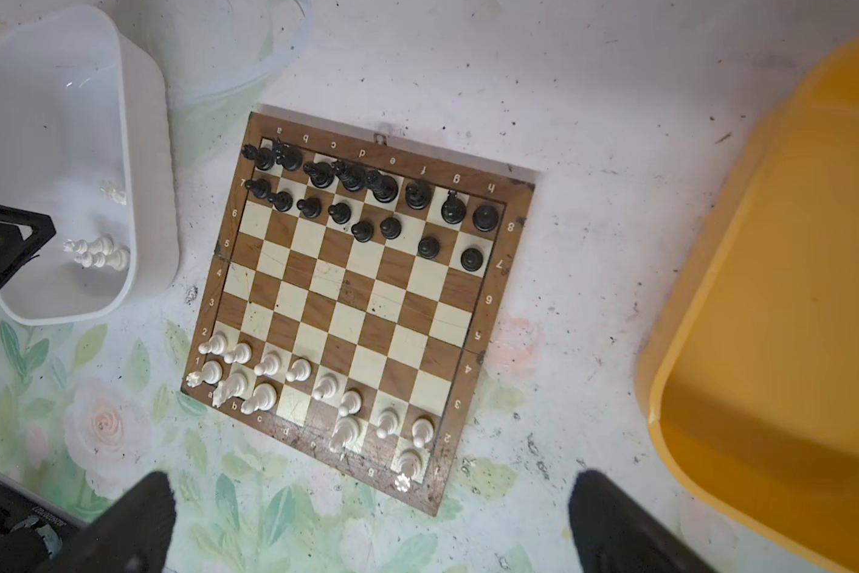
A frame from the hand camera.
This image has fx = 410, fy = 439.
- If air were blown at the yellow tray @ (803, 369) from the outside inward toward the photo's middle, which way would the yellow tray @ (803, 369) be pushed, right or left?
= left
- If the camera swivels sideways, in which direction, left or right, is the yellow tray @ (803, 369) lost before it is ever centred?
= left
